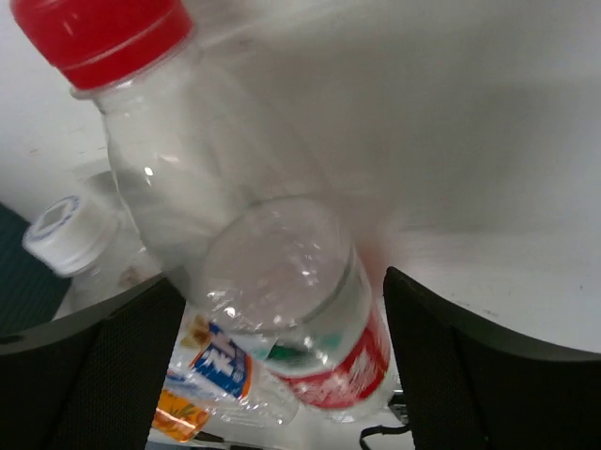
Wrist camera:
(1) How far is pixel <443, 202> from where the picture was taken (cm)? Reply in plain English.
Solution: Roughly 14.1 cm from the viewpoint.
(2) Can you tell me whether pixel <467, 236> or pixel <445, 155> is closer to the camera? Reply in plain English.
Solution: I'd say pixel <445, 155>.
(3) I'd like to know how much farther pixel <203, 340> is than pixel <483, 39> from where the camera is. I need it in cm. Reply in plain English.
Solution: I'd say 8.0 cm.
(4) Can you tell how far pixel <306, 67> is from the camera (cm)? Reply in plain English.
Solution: About 10.6 cm from the camera.
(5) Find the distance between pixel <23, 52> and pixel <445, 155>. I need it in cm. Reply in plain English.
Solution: Approximately 14.1 cm.
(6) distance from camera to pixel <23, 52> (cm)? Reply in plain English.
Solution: Its depth is about 11.6 cm.
